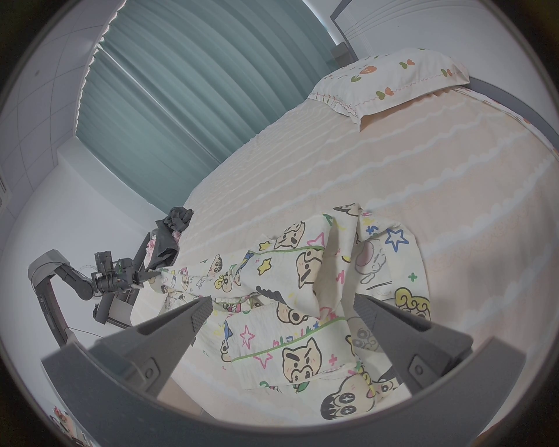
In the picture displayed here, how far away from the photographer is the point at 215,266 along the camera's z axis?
29.7 centimetres

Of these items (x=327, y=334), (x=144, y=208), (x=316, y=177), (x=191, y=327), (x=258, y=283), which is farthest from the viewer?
(x=144, y=208)

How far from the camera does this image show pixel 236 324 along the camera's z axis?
16.7cm

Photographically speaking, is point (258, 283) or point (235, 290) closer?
point (258, 283)

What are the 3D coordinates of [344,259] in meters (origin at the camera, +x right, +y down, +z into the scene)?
(0.058, 0.031, 0.126)

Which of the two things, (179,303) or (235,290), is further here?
(179,303)

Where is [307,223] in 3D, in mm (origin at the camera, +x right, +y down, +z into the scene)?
(30, -1, 160)

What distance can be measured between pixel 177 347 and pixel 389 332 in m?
0.10

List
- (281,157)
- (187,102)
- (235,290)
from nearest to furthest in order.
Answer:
(235,290), (281,157), (187,102)

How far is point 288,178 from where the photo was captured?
348 millimetres

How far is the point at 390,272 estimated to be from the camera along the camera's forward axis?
0.401ft

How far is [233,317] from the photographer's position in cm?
17.6

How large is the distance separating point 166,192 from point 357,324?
268.7 cm

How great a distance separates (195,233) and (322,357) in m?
0.60

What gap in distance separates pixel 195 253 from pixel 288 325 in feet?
1.37

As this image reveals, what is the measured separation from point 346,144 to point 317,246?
269mm

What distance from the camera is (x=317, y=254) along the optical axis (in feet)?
0.42

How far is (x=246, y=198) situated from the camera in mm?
432

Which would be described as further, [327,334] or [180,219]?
[180,219]

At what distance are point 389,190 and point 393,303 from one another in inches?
5.50

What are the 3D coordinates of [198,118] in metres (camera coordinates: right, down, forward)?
(-0.841, -1.101, 1.247)

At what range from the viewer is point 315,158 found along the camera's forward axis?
1.070 feet

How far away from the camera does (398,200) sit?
0.509 feet
